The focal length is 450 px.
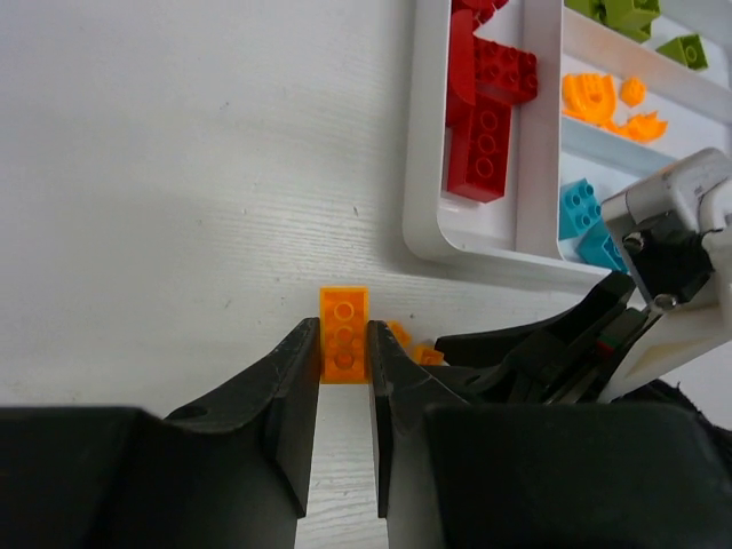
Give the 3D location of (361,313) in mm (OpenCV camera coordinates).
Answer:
(-2, 11, 149)

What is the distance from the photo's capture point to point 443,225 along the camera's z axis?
0.29 m

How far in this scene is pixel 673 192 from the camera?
0.389 ft

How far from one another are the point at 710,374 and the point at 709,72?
285mm

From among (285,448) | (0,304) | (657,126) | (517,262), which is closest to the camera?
(285,448)

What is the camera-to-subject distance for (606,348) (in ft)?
0.52

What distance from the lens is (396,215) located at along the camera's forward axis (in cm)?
27.8

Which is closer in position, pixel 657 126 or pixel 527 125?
pixel 527 125

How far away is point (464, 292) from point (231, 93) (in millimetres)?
184

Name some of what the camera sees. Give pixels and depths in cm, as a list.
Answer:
- white tray (426,172): 25.5 cm
- orange rectangular brick (343,315): 14.8 cm

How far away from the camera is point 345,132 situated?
27.0 cm

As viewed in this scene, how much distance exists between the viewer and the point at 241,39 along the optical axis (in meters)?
0.25

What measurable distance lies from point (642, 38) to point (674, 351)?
0.33m

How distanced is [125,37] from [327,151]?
0.386ft

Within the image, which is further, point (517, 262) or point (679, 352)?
point (517, 262)

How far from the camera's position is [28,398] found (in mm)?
197

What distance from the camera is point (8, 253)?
199 millimetres

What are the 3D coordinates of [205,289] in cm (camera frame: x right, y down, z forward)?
(-8.4, 0.5, 23.1)
